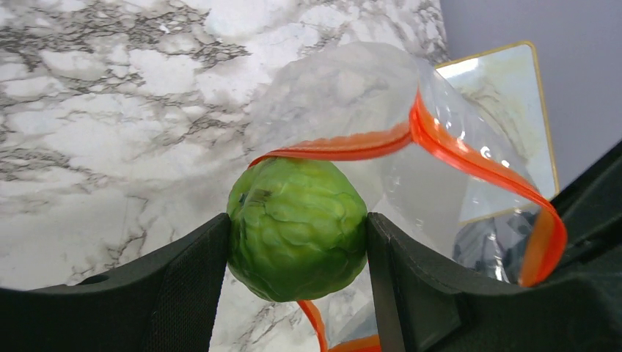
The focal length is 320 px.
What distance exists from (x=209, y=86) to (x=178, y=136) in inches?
2.47

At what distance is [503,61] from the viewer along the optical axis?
55.7 centimetres

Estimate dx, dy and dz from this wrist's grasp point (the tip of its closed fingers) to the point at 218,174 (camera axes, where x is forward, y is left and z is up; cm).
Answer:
(16.8, 8.8, 2.4)

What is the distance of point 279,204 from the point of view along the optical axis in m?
0.123

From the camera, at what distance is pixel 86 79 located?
0.246m

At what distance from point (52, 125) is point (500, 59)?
638 millimetres

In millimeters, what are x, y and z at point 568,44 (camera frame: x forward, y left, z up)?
(611, -495, 264)

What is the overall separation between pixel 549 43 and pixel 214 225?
2.554 feet

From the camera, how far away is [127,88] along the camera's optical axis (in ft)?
0.872

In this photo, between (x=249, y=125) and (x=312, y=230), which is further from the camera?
(x=249, y=125)

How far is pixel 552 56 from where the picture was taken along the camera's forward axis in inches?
24.90

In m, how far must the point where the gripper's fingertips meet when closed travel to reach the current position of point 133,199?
0.183

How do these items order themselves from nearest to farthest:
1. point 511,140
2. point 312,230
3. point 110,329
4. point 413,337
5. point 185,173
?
point 110,329 < point 413,337 < point 312,230 < point 185,173 < point 511,140

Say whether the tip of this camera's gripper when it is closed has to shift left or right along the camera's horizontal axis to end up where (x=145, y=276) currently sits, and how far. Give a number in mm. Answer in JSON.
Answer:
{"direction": "left", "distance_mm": 32}

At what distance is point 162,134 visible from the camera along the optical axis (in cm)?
28.3

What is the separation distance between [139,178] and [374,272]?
22.5 cm

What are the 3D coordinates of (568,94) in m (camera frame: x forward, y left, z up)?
(0.633, -0.512, 0.173)

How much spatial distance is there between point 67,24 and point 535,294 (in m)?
0.325

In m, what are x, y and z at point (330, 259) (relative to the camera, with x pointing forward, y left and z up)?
(0.123, -0.006, -0.031)

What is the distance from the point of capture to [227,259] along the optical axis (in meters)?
0.136

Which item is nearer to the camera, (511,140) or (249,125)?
(249,125)

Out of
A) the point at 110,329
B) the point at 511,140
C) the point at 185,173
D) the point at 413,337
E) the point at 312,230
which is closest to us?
the point at 110,329

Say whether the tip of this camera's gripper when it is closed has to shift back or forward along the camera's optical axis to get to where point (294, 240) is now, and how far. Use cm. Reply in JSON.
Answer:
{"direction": "back", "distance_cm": 3.0}

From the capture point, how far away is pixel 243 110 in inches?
13.45

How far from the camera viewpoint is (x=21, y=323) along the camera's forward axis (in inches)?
1.75

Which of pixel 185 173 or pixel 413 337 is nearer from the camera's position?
pixel 413 337

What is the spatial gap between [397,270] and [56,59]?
0.283 metres
